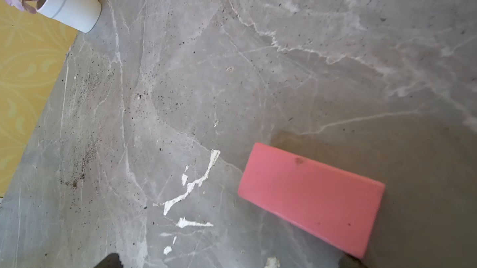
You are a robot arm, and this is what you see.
Checking: how far is the pink block from my camera right now? Answer in centimetres. Tell me briefly.
=> About 9.1 cm from the camera.
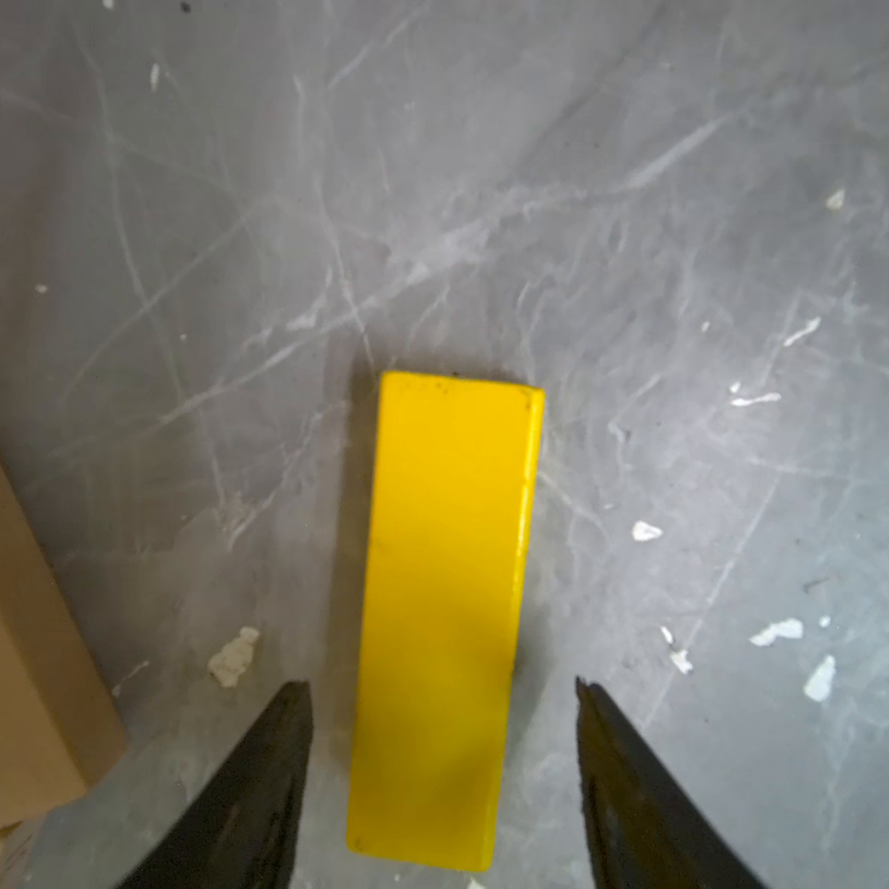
Checking: how far is the yellow block seen at x=460, y=430 from my camera right now? Answer in centimetres. Tell me briefly.
=> About 9.0 cm from the camera.
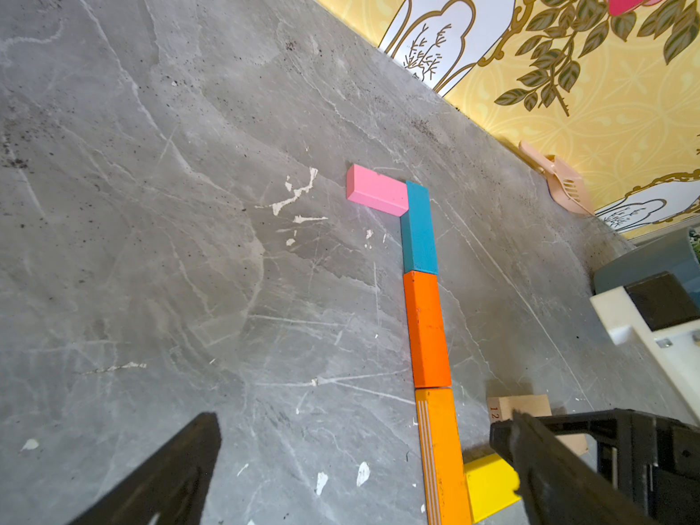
Checking: how far is the orange block seen at x=430, y=359 from my camera right now? Answer in centimetres. Tell me briefly.
=> About 24.1 cm from the camera.
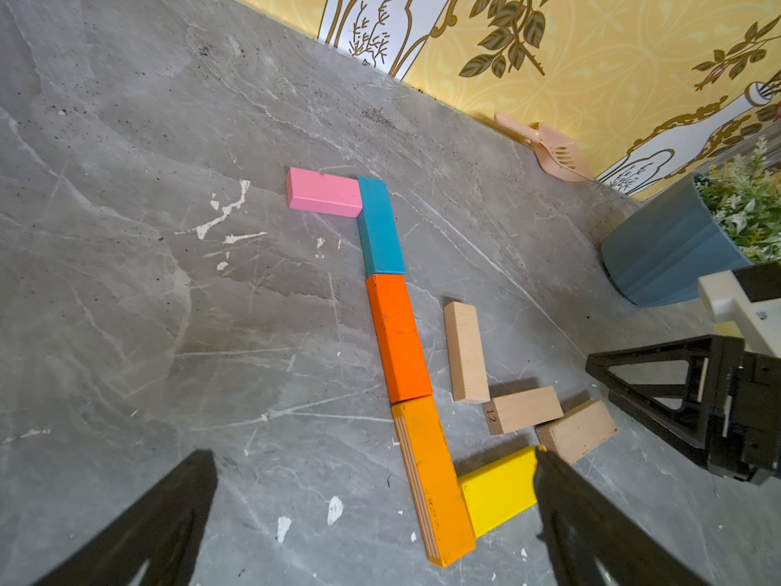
Checking: how far is the orange block seen at x=448, y=533 from my camera right now? Answer in centimetres. Tell me briefly.
=> About 19.7 cm from the camera.
